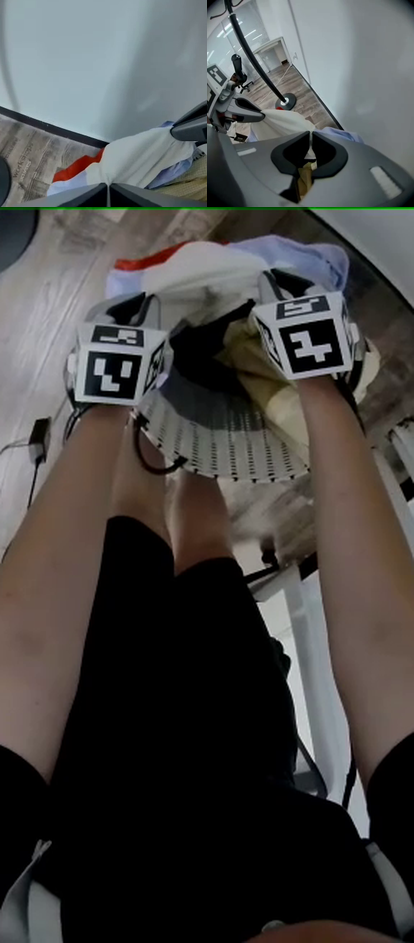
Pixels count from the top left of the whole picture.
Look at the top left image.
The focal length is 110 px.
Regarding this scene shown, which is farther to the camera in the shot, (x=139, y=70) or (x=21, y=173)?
(x=21, y=173)

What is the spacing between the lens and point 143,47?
0.274 metres

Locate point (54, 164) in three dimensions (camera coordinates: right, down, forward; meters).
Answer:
(-0.242, 0.280, 0.435)

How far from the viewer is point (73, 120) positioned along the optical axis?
473 millimetres

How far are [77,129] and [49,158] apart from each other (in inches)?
8.04

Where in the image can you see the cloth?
(140, 154)

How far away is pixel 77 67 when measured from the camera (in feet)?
1.107

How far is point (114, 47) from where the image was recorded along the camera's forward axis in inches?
11.37

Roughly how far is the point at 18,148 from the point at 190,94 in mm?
774

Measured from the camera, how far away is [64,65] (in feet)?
1.112

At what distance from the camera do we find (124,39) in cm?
27.3

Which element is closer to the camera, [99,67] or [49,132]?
[99,67]

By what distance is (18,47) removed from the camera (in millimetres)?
315

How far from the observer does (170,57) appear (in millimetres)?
271

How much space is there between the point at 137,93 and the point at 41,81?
34.3 cm

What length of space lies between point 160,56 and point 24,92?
1.715 ft

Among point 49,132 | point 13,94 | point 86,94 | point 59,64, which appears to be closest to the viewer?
point 59,64

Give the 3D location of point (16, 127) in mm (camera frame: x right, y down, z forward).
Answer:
(-496, 112, 510)
